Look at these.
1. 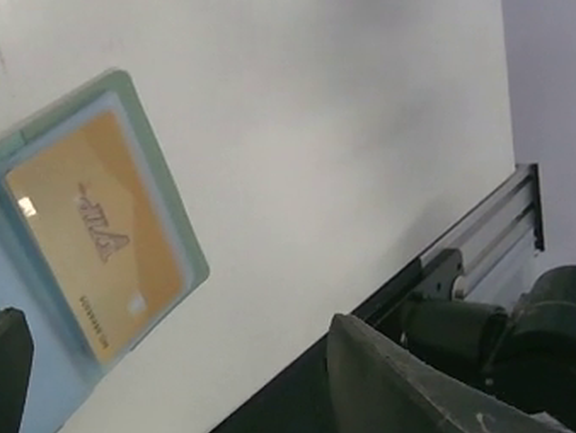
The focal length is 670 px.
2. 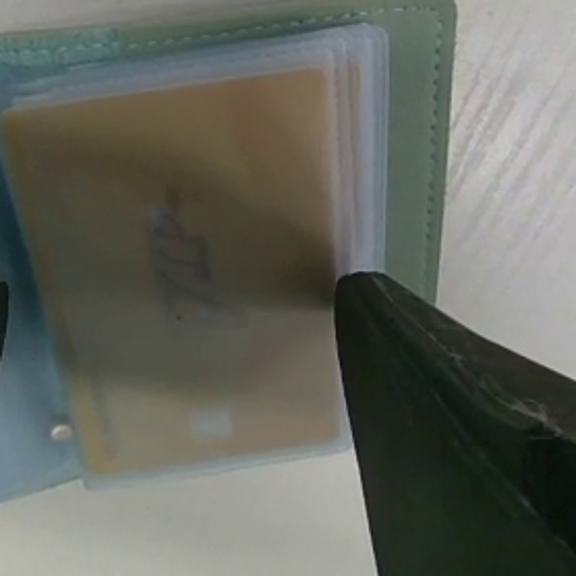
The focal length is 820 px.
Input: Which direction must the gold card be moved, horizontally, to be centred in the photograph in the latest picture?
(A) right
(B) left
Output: (A)
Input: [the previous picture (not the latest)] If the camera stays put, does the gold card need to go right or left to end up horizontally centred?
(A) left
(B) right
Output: (B)
